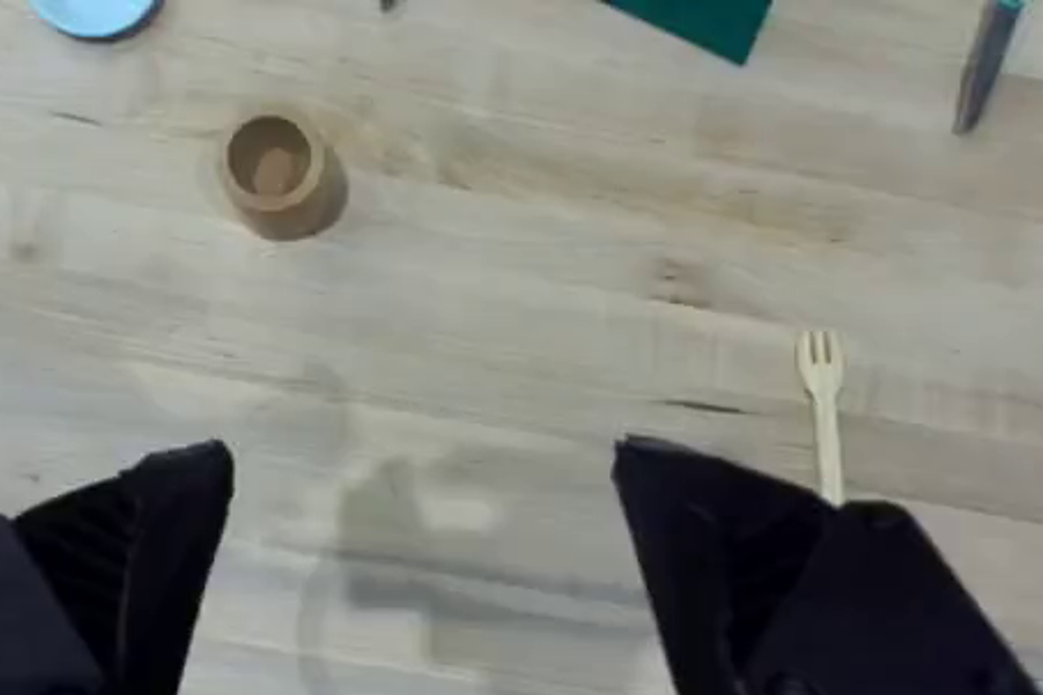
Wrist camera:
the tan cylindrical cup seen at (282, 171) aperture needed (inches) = 2.2
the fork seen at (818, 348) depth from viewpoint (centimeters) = 49.8
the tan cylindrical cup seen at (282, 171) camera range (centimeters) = 46.8
